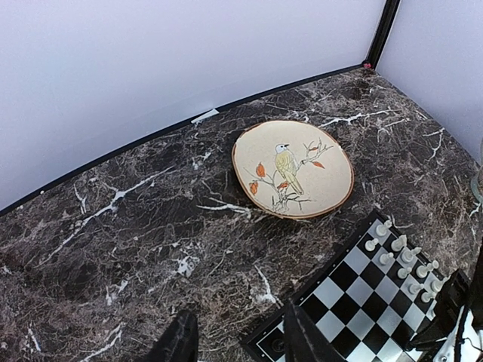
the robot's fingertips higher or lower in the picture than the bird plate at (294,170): lower
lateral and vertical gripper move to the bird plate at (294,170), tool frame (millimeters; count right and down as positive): 93, 64
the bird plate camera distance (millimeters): 416
